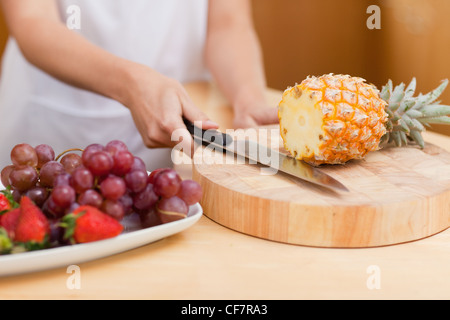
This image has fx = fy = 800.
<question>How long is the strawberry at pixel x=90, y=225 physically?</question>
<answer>Approximately 2.0 inches</answer>
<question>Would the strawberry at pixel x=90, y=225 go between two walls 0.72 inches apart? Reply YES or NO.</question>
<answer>NO</answer>
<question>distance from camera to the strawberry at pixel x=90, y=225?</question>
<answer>Approximately 26.6 inches</answer>
